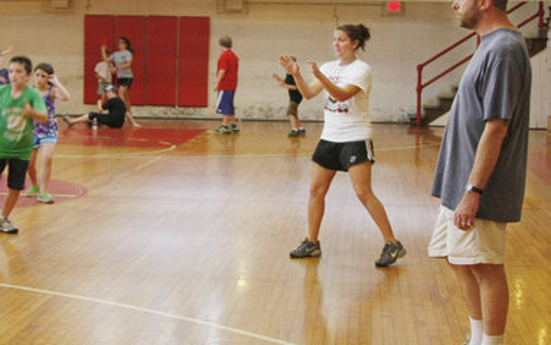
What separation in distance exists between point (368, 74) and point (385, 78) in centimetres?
1595

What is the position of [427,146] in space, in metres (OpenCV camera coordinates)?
(2.71, -0.47, 18.32)

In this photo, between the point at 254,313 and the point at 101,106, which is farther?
the point at 101,106

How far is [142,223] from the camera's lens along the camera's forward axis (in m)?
9.73

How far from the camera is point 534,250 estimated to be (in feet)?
29.6

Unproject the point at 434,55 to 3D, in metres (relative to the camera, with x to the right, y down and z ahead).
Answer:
(3.60, -2.67, 23.29)

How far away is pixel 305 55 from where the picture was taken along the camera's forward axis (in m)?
23.4

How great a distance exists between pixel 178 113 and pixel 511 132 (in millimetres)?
19111

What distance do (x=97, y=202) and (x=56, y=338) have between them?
516 cm

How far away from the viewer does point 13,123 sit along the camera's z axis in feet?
27.1

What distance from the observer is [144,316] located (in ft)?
20.6

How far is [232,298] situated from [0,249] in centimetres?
239

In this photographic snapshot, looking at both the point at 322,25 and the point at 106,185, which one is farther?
the point at 322,25

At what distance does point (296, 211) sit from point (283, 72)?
1269cm

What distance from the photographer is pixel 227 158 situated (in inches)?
616

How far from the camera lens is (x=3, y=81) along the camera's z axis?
16.0 meters

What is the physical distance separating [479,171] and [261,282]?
9.54 feet

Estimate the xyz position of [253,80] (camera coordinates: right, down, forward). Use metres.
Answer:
(-0.53, -2.17, 23.60)

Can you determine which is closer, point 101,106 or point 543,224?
point 543,224

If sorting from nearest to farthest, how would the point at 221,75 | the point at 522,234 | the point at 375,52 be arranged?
the point at 522,234
the point at 221,75
the point at 375,52

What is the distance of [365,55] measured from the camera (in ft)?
76.2

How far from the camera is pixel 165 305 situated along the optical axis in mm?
6601

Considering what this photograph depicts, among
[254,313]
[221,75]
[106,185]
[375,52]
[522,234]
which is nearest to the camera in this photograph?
[254,313]
